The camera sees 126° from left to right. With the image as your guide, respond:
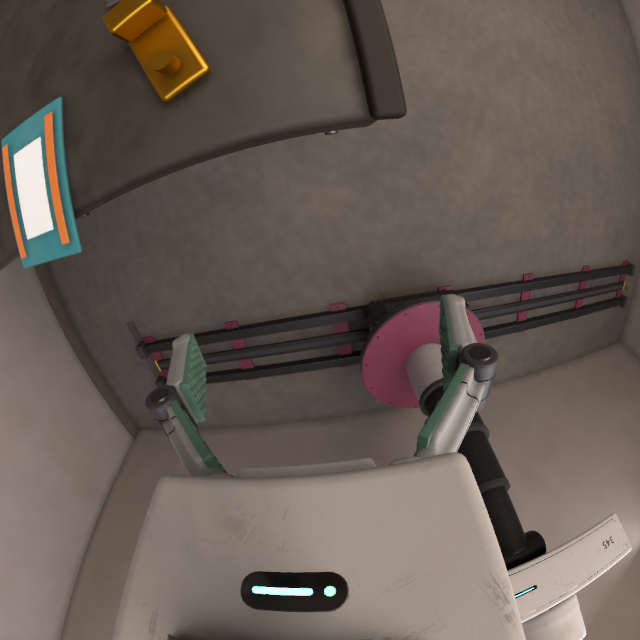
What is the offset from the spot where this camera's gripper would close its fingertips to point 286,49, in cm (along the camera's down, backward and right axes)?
(-22.4, -0.2, -2.5)

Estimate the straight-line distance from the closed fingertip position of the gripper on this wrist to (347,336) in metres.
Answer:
1.036

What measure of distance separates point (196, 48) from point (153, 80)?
0.044 meters

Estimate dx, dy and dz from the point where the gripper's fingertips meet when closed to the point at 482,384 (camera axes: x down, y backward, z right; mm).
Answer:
(17, 63, 63)

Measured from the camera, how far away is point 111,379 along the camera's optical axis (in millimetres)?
1345

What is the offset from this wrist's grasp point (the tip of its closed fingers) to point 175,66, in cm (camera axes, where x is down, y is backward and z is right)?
(-19.9, 1.8, -10.7)

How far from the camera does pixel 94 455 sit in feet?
3.673

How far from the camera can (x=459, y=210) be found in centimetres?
95.5

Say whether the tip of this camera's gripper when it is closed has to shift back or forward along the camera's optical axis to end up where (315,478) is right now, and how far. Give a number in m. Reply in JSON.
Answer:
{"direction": "back", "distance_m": 0.102}

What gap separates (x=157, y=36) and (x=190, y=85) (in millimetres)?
66

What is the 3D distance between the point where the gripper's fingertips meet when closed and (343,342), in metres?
1.050

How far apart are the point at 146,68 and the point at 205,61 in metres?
0.055

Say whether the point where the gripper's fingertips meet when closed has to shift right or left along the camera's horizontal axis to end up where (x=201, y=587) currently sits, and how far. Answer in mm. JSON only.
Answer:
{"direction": "left", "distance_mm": 20}

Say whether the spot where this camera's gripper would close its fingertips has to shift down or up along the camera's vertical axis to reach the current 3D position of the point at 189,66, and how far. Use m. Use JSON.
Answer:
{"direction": "up", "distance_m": 0.209}

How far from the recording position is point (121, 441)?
1.369 metres

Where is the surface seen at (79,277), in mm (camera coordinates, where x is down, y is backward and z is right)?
(-203, -1041, -1148)

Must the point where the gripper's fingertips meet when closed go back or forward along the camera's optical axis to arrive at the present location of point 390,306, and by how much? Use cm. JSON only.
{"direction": "forward", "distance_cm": 84.2}

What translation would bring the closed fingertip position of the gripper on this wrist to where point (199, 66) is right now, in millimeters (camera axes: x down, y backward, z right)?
(-207, 6, -93)

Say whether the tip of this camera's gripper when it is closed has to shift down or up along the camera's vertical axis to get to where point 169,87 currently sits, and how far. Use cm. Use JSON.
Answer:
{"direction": "up", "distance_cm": 19.5}

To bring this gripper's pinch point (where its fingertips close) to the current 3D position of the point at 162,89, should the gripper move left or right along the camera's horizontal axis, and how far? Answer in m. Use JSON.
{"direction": "left", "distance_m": 0.126}
